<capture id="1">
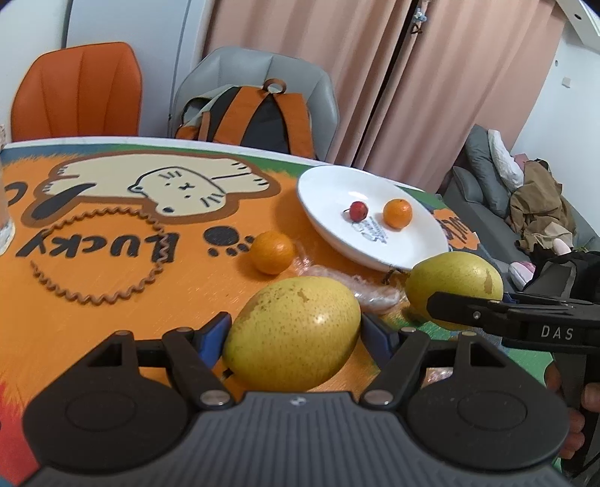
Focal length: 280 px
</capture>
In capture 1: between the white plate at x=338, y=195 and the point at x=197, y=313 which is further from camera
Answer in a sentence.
Between the white plate at x=338, y=195 and the point at x=197, y=313, the object deeper in the scene is the white plate at x=338, y=195.
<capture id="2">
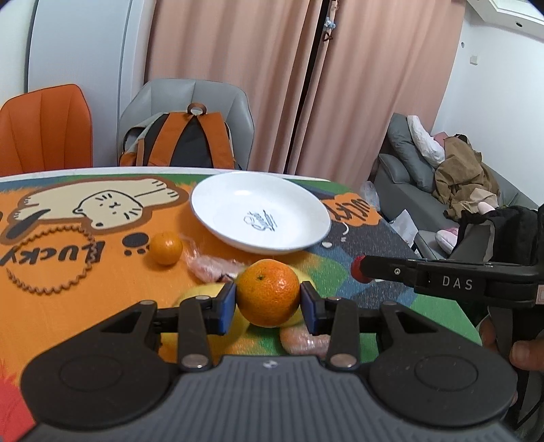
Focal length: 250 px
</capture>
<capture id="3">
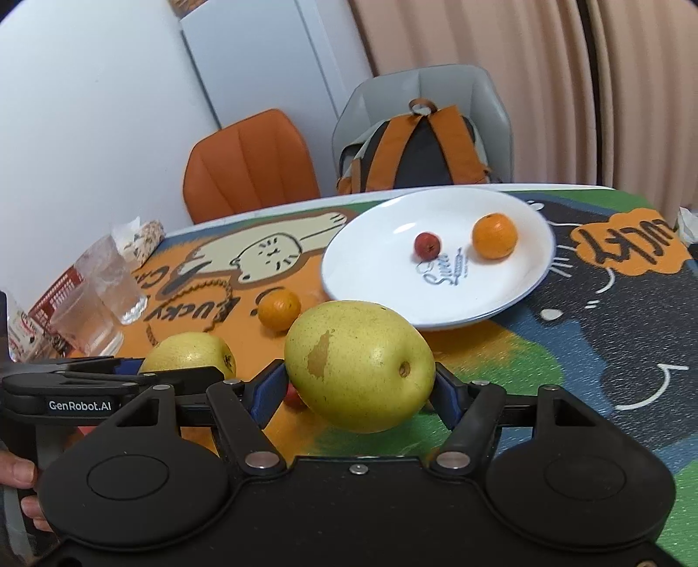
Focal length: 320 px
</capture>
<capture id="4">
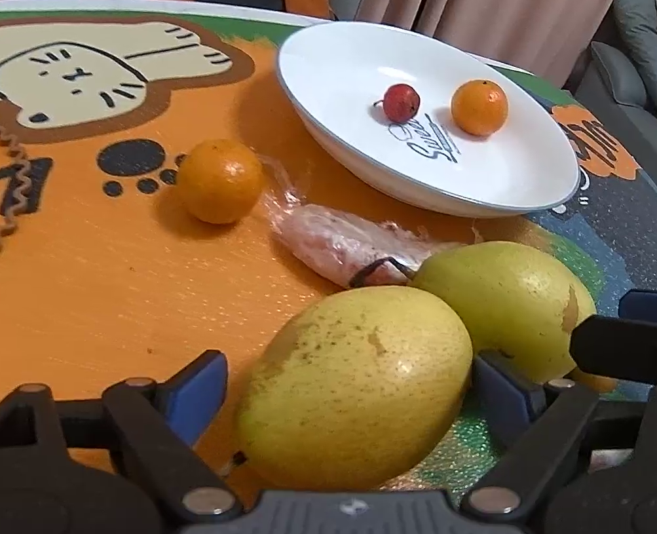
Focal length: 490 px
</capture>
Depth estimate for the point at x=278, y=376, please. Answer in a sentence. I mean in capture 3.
The picture puts the point at x=278, y=376 at a depth of 123 mm.
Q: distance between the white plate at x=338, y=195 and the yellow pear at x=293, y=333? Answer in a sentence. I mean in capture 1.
The direct distance between the white plate at x=338, y=195 and the yellow pear at x=293, y=333 works out to 295 mm.
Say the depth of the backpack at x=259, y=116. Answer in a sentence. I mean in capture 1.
The camera depth at the backpack at x=259, y=116 is 659 mm.
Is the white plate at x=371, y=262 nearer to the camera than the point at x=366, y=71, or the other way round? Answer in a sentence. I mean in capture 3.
The nearer to the camera, of the point at x=366, y=71 and the white plate at x=371, y=262, is the white plate at x=371, y=262.
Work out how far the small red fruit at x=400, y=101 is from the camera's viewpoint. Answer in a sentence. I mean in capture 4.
The z-distance from the camera to the small red fruit at x=400, y=101 is 305 mm.
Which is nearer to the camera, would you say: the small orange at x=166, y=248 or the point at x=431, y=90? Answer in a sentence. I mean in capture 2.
The nearer to the camera, of the small orange at x=166, y=248 and the point at x=431, y=90, is the small orange at x=166, y=248.
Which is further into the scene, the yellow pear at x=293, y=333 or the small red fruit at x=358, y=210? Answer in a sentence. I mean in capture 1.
Of the yellow pear at x=293, y=333 and the small red fruit at x=358, y=210, the more distant from the viewpoint is the small red fruit.
